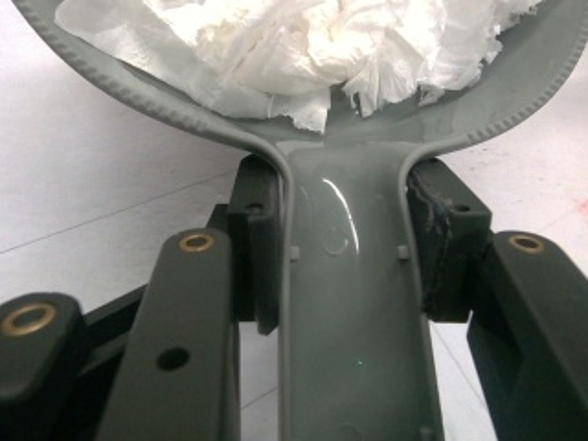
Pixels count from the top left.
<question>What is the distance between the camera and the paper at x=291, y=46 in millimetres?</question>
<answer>107</answer>
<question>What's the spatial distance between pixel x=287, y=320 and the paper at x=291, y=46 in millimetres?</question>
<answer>72</answer>
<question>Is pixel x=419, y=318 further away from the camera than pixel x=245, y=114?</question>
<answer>No.</answer>
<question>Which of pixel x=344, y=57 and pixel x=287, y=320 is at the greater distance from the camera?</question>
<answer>pixel x=344, y=57</answer>
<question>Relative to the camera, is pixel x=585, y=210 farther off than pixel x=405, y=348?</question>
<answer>Yes.</answer>
